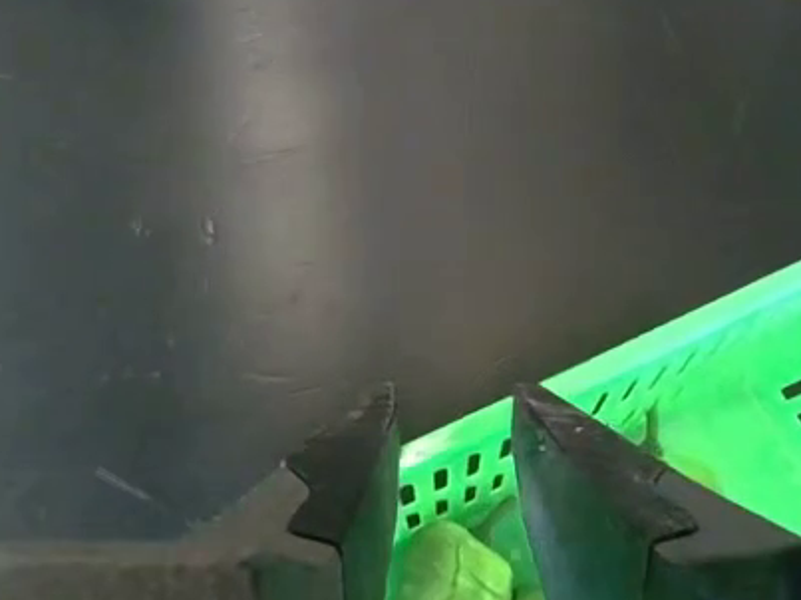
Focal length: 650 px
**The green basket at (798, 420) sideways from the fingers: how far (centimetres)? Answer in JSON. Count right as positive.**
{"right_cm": 8.0}

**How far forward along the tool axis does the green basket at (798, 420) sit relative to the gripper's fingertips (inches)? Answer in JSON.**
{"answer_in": 1.3}

